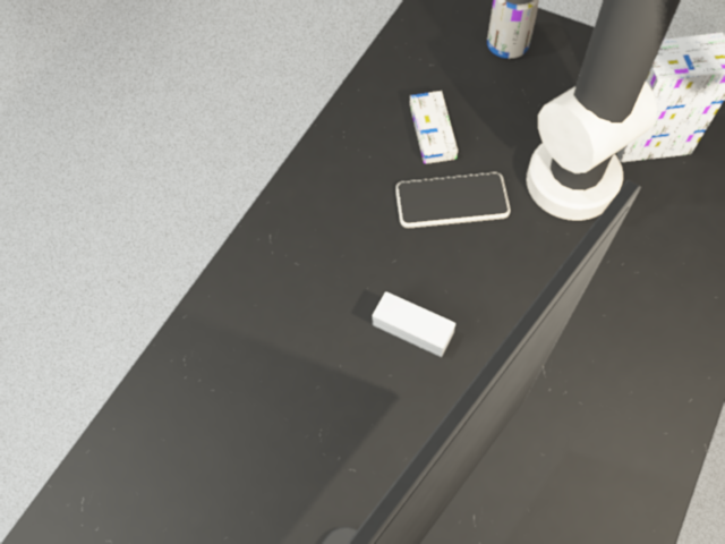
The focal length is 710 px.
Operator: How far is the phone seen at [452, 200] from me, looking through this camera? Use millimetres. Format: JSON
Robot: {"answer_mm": 967}
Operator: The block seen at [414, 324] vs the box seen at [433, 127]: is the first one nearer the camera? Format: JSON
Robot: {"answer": true}
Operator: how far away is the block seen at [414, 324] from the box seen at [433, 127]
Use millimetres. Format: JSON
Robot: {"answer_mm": 310}
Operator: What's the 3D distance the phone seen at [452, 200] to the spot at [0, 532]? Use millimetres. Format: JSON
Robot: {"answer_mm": 1272}
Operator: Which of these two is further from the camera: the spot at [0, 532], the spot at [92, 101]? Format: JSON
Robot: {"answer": "spot at [92, 101]"}
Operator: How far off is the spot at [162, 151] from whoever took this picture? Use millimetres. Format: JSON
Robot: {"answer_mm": 2017}
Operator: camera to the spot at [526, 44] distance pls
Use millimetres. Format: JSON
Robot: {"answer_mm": 1074}
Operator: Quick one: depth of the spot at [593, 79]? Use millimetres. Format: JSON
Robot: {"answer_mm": 774}
